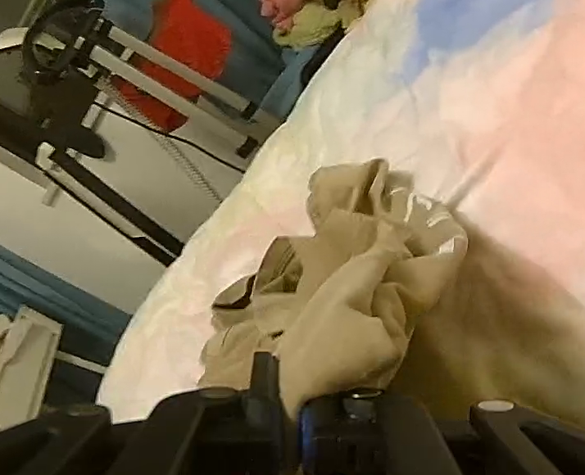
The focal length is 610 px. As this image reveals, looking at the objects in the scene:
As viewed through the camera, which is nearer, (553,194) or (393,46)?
(553,194)

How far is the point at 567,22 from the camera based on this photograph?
1.231 feet

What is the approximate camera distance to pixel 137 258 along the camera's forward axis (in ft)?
6.739

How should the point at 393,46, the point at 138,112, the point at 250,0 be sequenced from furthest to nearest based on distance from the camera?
the point at 250,0, the point at 138,112, the point at 393,46

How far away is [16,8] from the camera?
1.731m

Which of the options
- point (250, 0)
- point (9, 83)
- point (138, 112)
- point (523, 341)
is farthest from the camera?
point (9, 83)

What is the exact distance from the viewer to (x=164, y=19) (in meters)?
1.301

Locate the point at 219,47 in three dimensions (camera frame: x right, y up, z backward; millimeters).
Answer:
(-166, 435, -1344)

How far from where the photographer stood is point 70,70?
1.181 metres

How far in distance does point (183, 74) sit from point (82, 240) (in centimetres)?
87.9

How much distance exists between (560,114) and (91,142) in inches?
66.72

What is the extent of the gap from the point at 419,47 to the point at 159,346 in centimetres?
46.7

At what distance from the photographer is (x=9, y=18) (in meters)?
1.745

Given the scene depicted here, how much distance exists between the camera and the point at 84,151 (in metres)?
1.828

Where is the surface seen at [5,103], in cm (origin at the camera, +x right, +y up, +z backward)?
(-98.3, 45.5, -188.4)

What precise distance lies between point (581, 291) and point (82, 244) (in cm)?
193.9

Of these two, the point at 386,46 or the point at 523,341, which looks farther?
the point at 386,46

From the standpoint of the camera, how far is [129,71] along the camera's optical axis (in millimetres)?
1190

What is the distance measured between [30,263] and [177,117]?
0.964 m

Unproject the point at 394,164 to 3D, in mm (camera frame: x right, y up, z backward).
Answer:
(85, 61, -497)

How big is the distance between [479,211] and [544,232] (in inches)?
2.52

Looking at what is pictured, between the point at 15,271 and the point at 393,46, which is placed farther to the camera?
the point at 15,271

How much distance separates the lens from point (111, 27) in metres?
1.301
